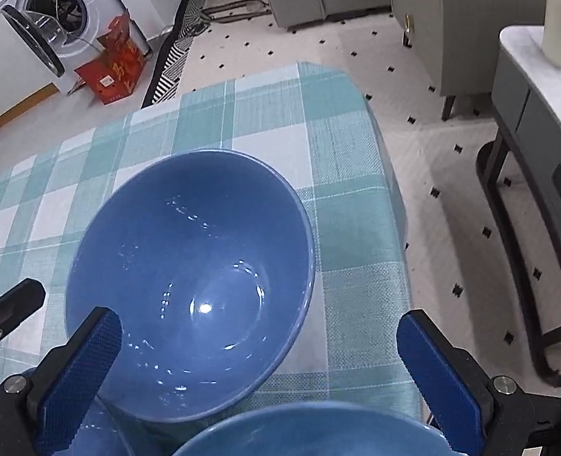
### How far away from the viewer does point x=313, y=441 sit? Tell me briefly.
Point x=313, y=441 appears at a camera distance of 155 millimetres.

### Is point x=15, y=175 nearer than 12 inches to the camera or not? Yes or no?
no

